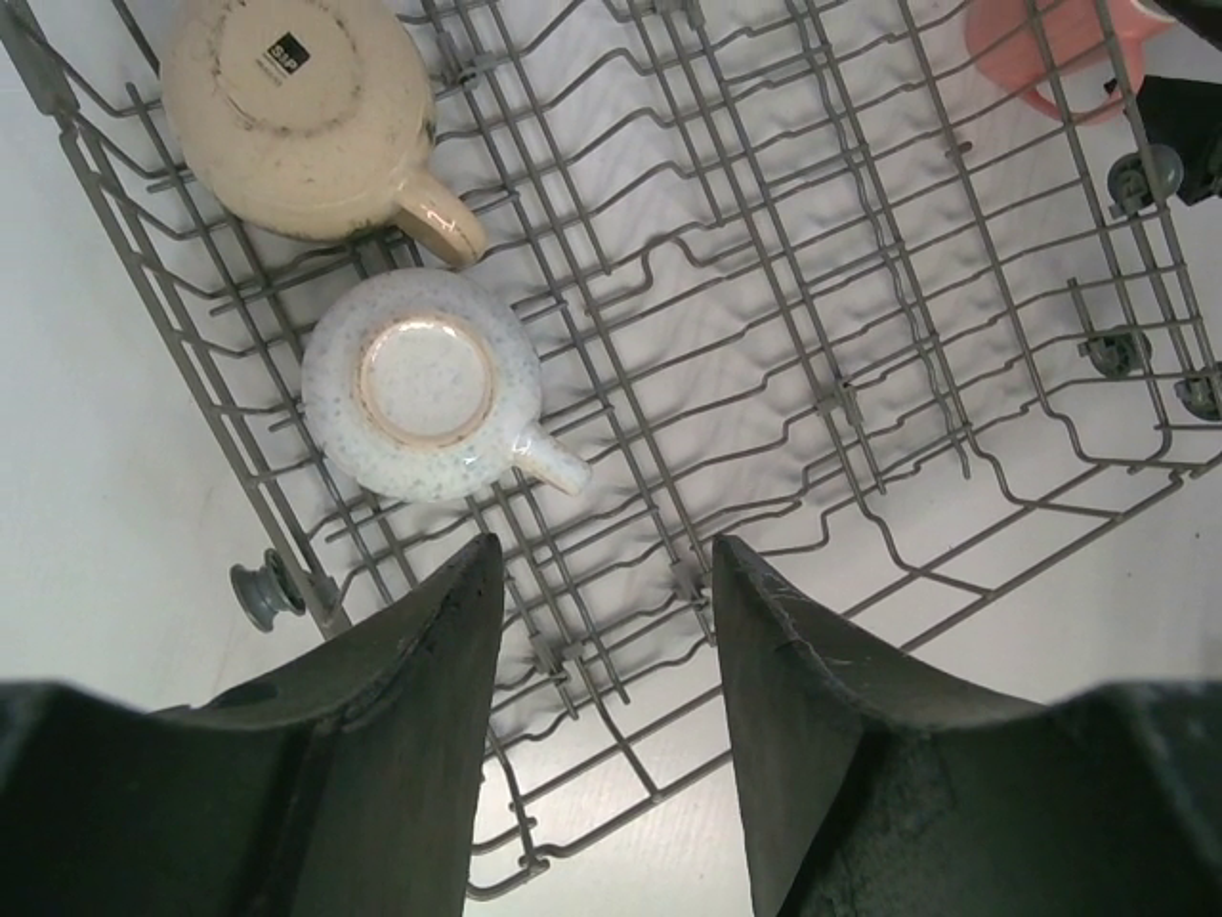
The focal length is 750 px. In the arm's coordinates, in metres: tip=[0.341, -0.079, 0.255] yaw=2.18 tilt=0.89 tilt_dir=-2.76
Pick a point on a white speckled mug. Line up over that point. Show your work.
White speckled mug: pixel (422, 377)
Going straight down, the gripper lands at: (486, 491)
Gap right in the picture ≈ -0.032 m
Gap up in the picture ≈ 0.048 m
Picture right, in the arm's axes = (cos(yaw), sin(yaw)) = (cos(2.18), sin(2.18)) = (-0.572, 0.820)
Picture up, in the arm's axes = (-sin(yaw), cos(yaw)) = (-0.820, -0.572)
Move = gap right × picture right + gap up × picture up = -0.032 × (-0.572, 0.820) + 0.048 × (-0.820, -0.572) = (-0.021, -0.054) m
Target = tip + move = (0.341, -0.079) + (-0.021, -0.054) = (0.320, -0.133) m
Distance to move = √((-0.021)² + (-0.054)²) = 0.058 m
Lined up already (within 0.02 m)? 0.058 ≥ 0.02, so no
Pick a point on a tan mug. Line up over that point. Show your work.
Tan mug: pixel (298, 100)
Going straight down, the gripper lands at: (486, 491)
Gap right in the picture ≈ -0.075 m
Gap up in the picture ≈ 0.145 m
Picture right, in the arm's axes = (cos(yaw), sin(yaw)) = (cos(2.18), sin(2.18)) = (-0.572, 0.820)
Picture up, in the arm's axes = (-sin(yaw), cos(yaw)) = (-0.820, -0.572)
Move = gap right × picture right + gap up × picture up = -0.075 × (-0.572, 0.820) + 0.145 × (-0.820, -0.572) = (-0.076, -0.144) m
Target = tip + move = (0.341, -0.079) + (-0.076, -0.144) = (0.265, -0.223) m
Distance to move = √((-0.076)² + (-0.144)²) = 0.163 m
Lined up already (within 0.02 m)? 0.163 ≥ 0.02, so no
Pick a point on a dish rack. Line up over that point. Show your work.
Dish rack: pixel (846, 310)
Going straight down, the gripper lands at: (486, 491)
Gap right in the picture ≈ 0.206 m
Gap up in the picture ≈ 0.100 m
Picture right, in the arm's axes = (cos(yaw), sin(yaw)) = (cos(2.18), sin(2.18)) = (-0.572, 0.820)
Picture up, in the arm's axes = (-sin(yaw), cos(yaw)) = (-0.820, -0.572)
Move = gap right × picture right + gap up × picture up = 0.206 × (-0.572, 0.820) + 0.100 × (-0.820, -0.572) = (-0.200, 0.112) m
Target = tip + move = (0.341, -0.079) + (-0.200, 0.112) = (0.141, 0.033) m
Distance to move = √((-0.200)² + 0.112²) = 0.229 m
Lined up already (within 0.02 m)? 0.229 ≥ 0.02, so no
